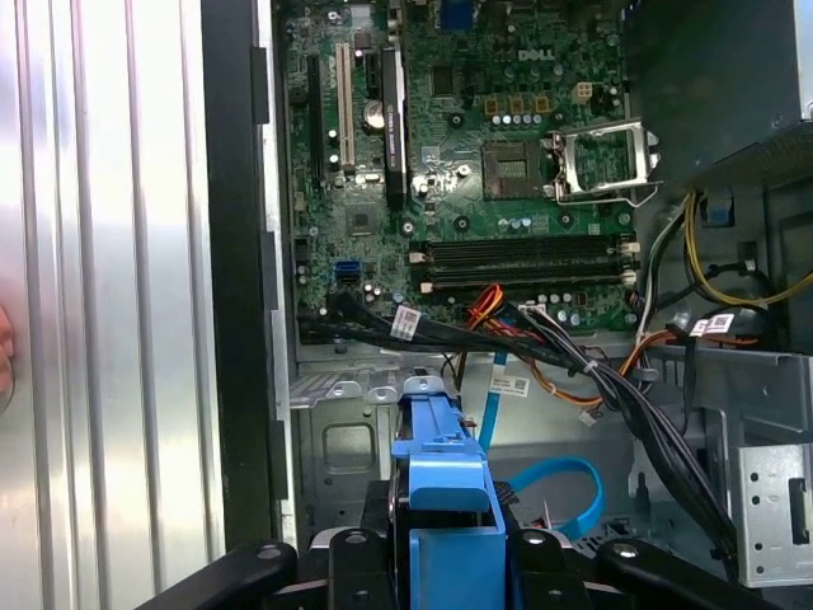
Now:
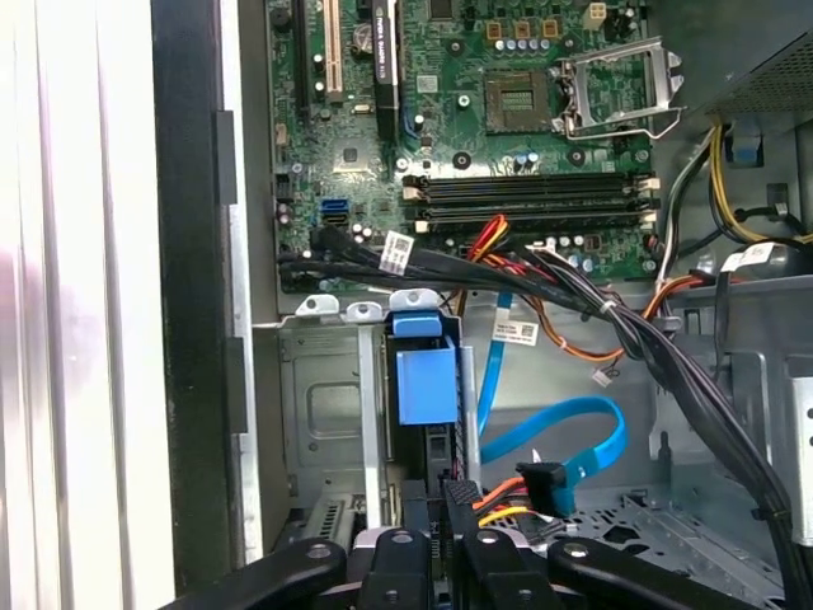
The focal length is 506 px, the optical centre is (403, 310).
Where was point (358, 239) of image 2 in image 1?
[369, 298]
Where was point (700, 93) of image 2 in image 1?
[674, 170]
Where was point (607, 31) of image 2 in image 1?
[593, 105]
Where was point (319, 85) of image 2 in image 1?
[333, 158]
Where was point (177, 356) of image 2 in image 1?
[230, 439]
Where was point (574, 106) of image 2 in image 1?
[564, 175]
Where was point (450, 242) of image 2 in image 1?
[451, 299]
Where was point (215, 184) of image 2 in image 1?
[260, 296]
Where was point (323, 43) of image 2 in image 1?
[337, 119]
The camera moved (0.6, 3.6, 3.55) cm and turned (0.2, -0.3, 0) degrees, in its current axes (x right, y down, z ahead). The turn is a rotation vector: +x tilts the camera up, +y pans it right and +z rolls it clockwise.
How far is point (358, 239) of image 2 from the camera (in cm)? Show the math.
Same point in image 1: (369, 298)
Lens distortion: small
Without the rotation = (369, 298) rotated by (-0.2, 0.3, 0) degrees = (372, 300)
Shift in y = 300 - 239 = 61 px
Pixels from centre = 300 - 310 = -10 px
Depth = (focal length × move down - pixels from centre × move ahead) / shift = (506 × 3.6 - (-10) × 3.55) / 61 = (1821.6 - (-35.5)) / 61 = 1857.1 / 61 = 30.4 cm
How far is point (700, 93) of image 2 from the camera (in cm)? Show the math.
Same point in image 1: (674, 170)
Lens distortion: small
Without the rotation = (674, 170) rotated by (-0.2, 0.3, 0) degrees = (677, 172)
Shift in y = 172 - 93 = 79 px
Pixels from centre = 172 - 310 = -138 px
Depth = (focal length × move down - pixels from centre × move ahead) / shift = (506 × 3.6 - (-138) × 3.55) / 79 = (1821.6 - (-489.9)) / 79 = 2311.5 / 79 = 29.3 cm
